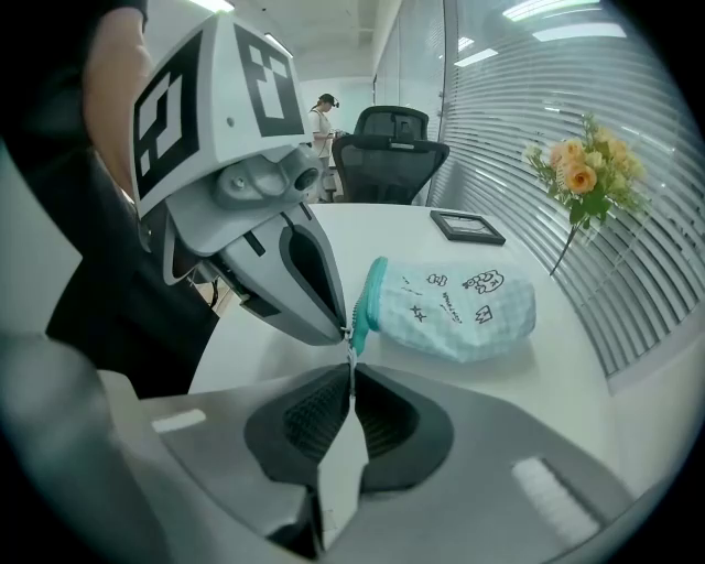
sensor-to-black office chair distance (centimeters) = 59.4
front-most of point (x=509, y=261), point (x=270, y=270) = point (x=270, y=270)
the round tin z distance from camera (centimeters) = Can't see any round tin
